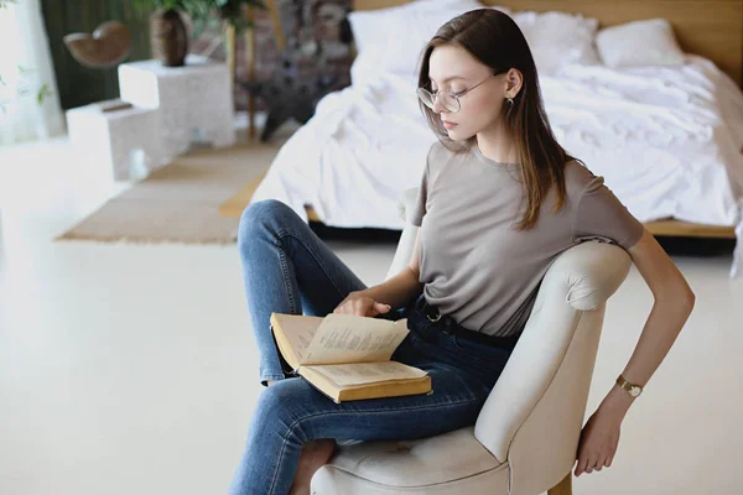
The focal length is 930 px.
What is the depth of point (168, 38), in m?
5.051
